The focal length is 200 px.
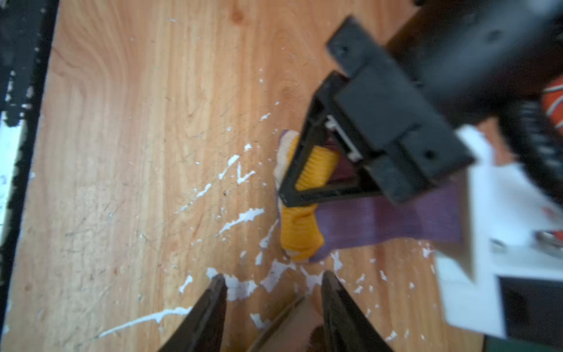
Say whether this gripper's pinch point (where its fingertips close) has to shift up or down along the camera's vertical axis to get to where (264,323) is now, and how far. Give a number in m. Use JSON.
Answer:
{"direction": "down", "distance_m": 0.057}

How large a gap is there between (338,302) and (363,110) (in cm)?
6.8

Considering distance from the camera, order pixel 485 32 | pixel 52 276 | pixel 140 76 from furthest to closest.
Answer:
pixel 140 76, pixel 52 276, pixel 485 32

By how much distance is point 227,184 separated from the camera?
0.15m

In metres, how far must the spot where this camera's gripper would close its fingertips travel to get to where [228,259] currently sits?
0.06

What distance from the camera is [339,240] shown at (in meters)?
0.18

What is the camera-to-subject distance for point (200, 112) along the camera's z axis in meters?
0.15

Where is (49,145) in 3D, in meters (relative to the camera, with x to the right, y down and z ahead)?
(-0.131, -0.013, 0.114)

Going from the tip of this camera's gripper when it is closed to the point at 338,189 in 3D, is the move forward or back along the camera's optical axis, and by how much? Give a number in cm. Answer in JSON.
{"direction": "forward", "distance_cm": 2.7}

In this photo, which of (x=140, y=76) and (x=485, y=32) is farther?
(x=140, y=76)

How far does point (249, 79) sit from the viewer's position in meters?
0.17

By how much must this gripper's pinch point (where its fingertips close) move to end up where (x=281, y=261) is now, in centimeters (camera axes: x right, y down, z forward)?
(0.6, 1.8, 6.6)

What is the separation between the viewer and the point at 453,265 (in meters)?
0.09

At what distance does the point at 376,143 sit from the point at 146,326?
158mm

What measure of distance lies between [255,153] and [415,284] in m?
0.22

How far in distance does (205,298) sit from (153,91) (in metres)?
0.13

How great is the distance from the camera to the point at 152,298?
0.12 m

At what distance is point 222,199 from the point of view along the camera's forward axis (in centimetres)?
14.8

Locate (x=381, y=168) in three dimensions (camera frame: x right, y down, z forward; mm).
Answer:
(42, -1, 77)

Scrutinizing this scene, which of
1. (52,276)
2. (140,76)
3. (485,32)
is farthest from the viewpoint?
(140,76)

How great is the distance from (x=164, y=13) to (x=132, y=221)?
0.477ft

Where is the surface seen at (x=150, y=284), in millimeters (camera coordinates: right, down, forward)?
(-77, 67, 123)

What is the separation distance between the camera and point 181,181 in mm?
139

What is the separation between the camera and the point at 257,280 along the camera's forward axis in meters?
0.15

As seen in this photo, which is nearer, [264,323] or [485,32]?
[485,32]

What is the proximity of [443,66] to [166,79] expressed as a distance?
16.3 centimetres

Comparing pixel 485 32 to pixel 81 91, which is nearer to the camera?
pixel 485 32
